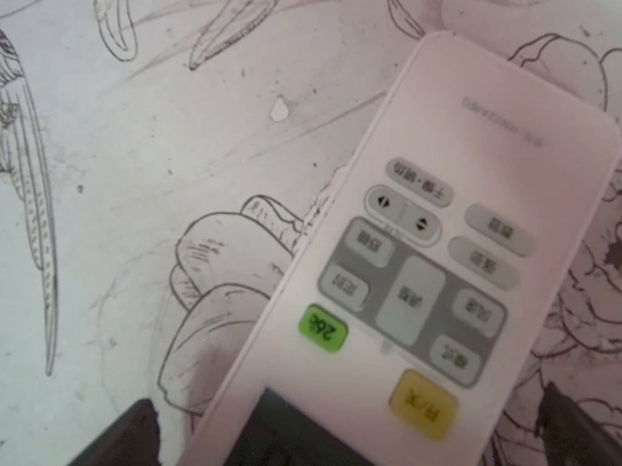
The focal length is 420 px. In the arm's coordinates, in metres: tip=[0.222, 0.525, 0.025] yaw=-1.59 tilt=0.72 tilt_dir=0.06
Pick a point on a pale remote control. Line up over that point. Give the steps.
Pale remote control: at (385, 303)
Going straight down, the gripper lands at: (346, 424)
Offset right in the picture ≈ 0.010 m
Offset up in the picture ≈ 0.024 m
Picture right, in the arm's axes = (cos(yaw), sin(yaw)) = (cos(-1.59), sin(-1.59)) = (-0.019, -1.000)
Picture up, in the arm's axes = (-sin(yaw), cos(yaw)) = (1.000, -0.019)
Move = offset right × picture right + offset up × picture up = 0.010 × (-0.019, -1.000) + 0.024 × (1.000, -0.019) = (0.024, -0.010) m
Goal = tip + move = (0.222, 0.525) + (0.024, -0.010) = (0.246, 0.515) m
Distance to move = √(0.024² + (-0.010)²) = 0.026 m
Already lined up (within 0.02 m)? 0.026 ≥ 0.02, so no
